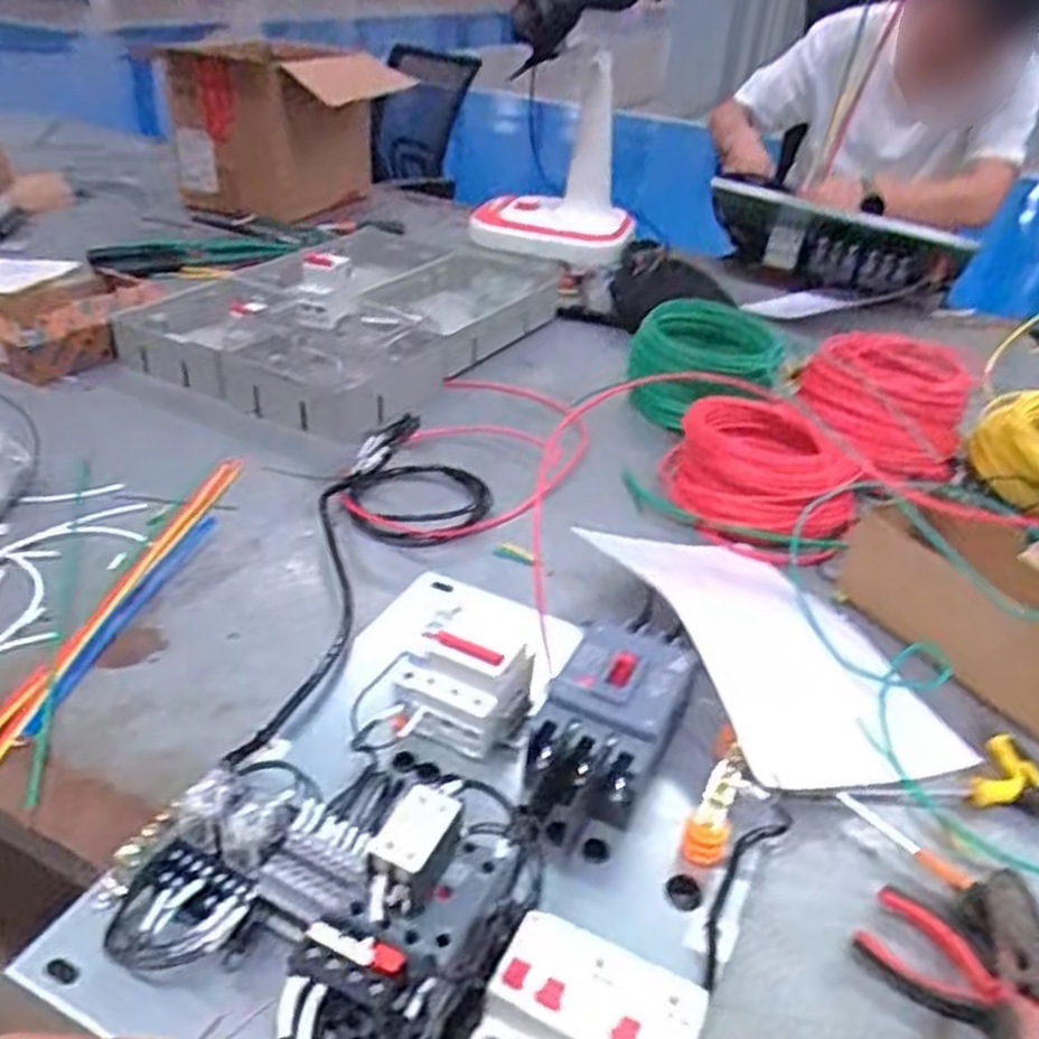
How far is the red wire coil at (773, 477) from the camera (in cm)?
90.6
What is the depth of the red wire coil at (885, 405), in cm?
102.4
